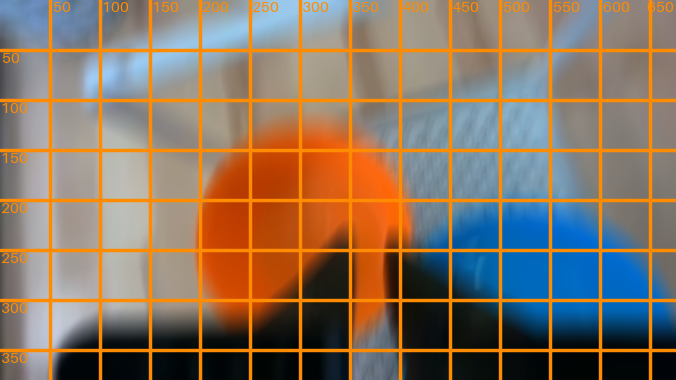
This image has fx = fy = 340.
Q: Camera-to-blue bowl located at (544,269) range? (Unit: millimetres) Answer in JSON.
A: {"result_mm": 201}
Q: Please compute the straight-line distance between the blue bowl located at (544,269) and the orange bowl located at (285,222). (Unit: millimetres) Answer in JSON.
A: {"result_mm": 164}
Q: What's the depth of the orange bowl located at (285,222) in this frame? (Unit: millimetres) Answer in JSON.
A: {"result_mm": 235}
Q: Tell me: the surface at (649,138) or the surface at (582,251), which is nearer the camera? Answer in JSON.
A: {"result": "surface at (582,251)"}
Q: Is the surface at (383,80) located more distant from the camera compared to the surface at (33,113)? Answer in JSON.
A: {"result": false}
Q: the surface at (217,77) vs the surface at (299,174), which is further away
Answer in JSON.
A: {"result": "surface at (217,77)"}
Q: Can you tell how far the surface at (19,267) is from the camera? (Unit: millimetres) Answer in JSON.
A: {"result_mm": 275}
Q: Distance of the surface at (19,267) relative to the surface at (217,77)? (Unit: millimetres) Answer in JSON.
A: {"result_mm": 222}
